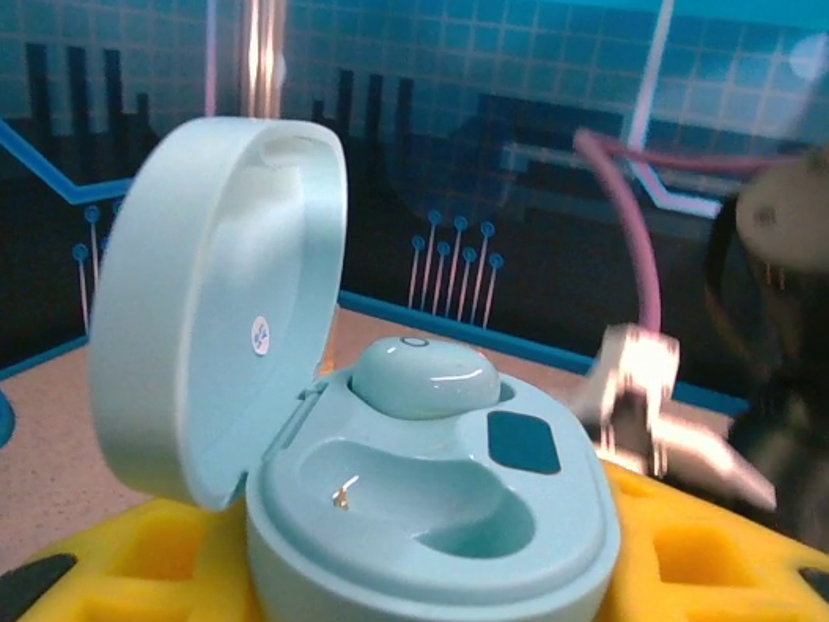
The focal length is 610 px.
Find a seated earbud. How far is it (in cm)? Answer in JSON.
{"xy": [422, 373], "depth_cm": 7.9}
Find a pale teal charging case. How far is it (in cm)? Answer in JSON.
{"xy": [425, 510], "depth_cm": 6.6}
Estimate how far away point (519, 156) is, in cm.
75.5
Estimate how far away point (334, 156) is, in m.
0.087
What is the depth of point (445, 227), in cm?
81.5
